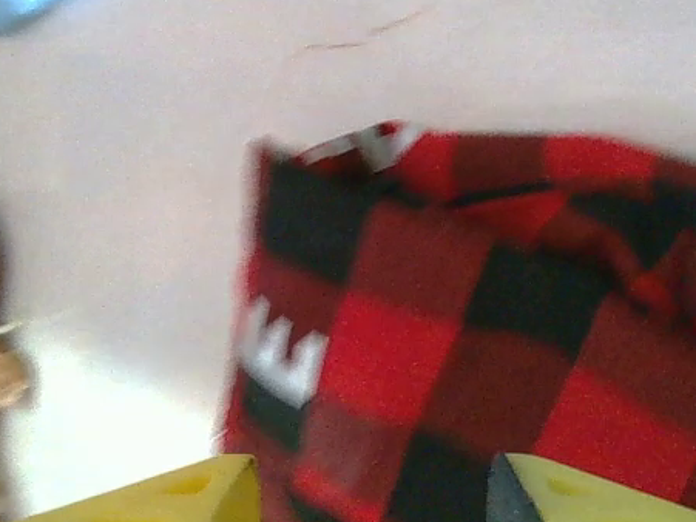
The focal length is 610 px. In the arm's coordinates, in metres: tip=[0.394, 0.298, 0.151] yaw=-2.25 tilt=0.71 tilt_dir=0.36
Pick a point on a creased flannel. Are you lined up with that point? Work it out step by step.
Creased flannel: pixel (527, 345)
Going straight down, the gripper lands at: (583, 349)
Offset right in the picture ≈ -0.015 m
Offset up in the picture ≈ -0.001 m
Picture right, in the arm's axes = (cos(yaw), sin(yaw)) = (cos(-2.25), sin(-2.25)) = (-0.628, -0.778)
Picture up, in the arm's axes = (-sin(yaw), cos(yaw)) = (0.778, -0.628)
Move = offset right × picture right + offset up × picture up = -0.015 × (-0.628, -0.778) + (-0.001) × (0.778, -0.628) = (0.009, 0.012) m
Goal = tip + move = (0.394, 0.298) + (0.009, 0.012) = (0.403, 0.310) m
Distance to move = √(0.009² + 0.012²) = 0.015 m
Lined up (within 0.02 m)? 0.015 < 0.02, so yes
